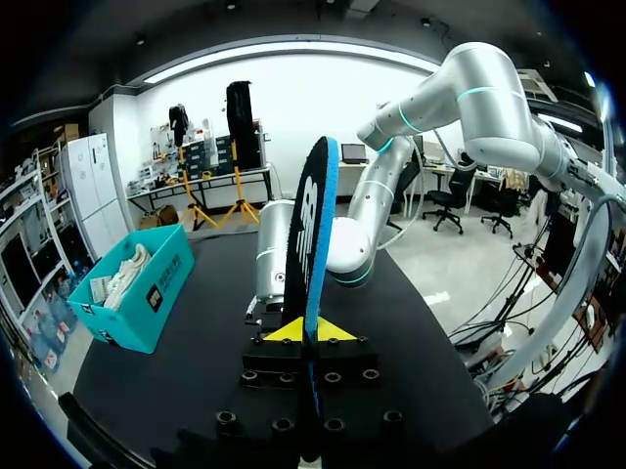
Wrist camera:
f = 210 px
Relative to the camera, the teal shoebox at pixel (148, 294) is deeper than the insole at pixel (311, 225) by 27 cm.
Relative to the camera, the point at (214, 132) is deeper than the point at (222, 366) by 216 cm.
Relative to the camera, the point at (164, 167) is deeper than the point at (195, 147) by 34 cm.
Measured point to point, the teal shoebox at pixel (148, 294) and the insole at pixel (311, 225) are 49 cm apart.
